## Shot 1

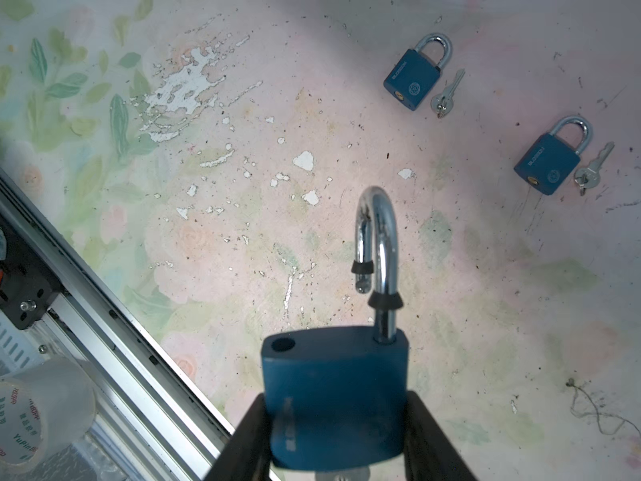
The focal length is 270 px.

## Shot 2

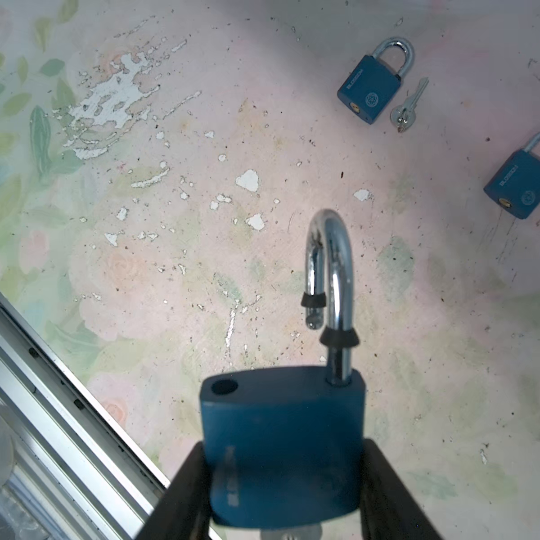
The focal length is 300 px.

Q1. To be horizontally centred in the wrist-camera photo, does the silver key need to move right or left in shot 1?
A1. left

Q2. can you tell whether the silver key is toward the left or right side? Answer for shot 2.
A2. right

